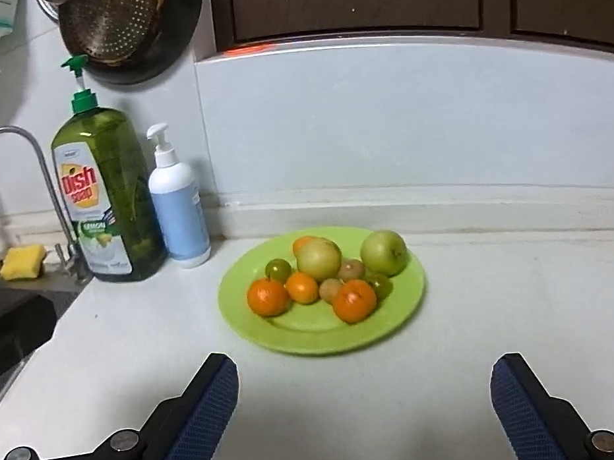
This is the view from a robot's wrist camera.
Dragging a cursor across the photo from the left edge to the right edge, which would it pass first, the green detergent bottle at (100, 162) or the green apple at (382, 252)?
Answer: the green detergent bottle
If a printer prints this photo starting from its bottom edge, which of the green apple at (382, 252) or the green detergent bottle at (100, 162) gets printed first?
Answer: the green apple
In the camera image, is it false that the green detergent bottle at (100, 162) isn't on the green apple at (382, 252)'s left?
Answer: yes
